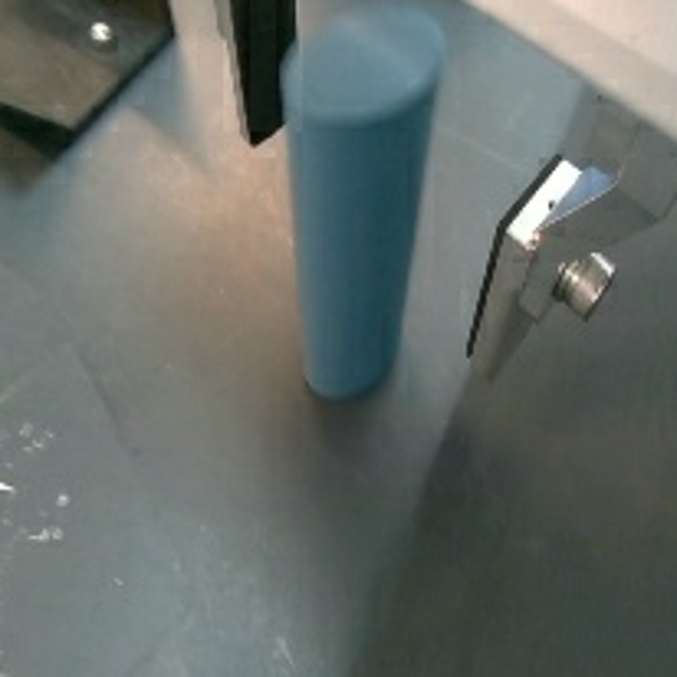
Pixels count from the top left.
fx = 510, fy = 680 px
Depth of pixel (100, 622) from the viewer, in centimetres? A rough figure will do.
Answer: The depth is 16 centimetres.
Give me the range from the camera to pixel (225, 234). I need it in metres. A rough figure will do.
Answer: Its depth is about 0.23 metres.
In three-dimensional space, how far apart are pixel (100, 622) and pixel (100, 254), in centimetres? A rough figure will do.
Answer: Straight line: 11 centimetres.
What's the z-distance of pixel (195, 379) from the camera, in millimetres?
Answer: Around 198 millimetres.
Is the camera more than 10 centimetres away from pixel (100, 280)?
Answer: yes
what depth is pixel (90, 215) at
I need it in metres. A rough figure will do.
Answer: Around 0.23 metres.
